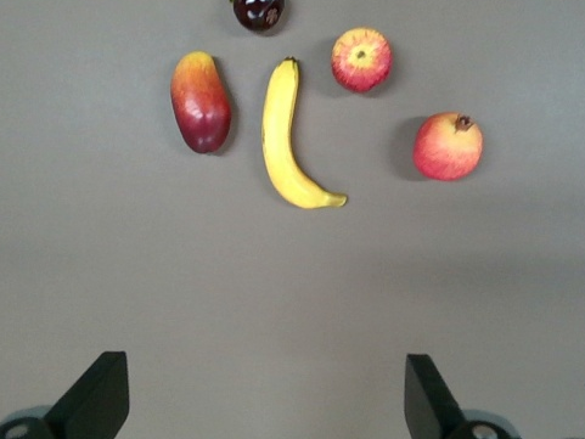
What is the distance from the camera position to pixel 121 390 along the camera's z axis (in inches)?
5.93

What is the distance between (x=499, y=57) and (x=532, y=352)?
37.9 cm

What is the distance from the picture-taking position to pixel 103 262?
0.651 meters

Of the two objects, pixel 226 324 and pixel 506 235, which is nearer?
pixel 506 235

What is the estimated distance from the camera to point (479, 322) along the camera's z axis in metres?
0.618

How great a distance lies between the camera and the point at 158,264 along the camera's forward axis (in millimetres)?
644

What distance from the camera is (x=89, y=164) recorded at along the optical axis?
62.7cm

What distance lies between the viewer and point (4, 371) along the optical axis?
0.693 meters

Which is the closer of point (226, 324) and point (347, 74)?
point (347, 74)

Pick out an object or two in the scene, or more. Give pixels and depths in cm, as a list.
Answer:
- apple [361, 60]: 51.2 cm
- banana [285, 131]: 56.2 cm

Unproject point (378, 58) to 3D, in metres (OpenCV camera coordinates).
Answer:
(0.095, -0.177, 0.511)

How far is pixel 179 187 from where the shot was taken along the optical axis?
0.623 metres

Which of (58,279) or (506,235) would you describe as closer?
(506,235)

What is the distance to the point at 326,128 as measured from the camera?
23.32 inches

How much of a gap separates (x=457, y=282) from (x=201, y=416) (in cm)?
40.2

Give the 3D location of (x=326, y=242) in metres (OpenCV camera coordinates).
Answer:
(0.044, 0.030, 0.618)

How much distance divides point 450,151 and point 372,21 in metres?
0.191

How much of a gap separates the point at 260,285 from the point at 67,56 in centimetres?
39.2
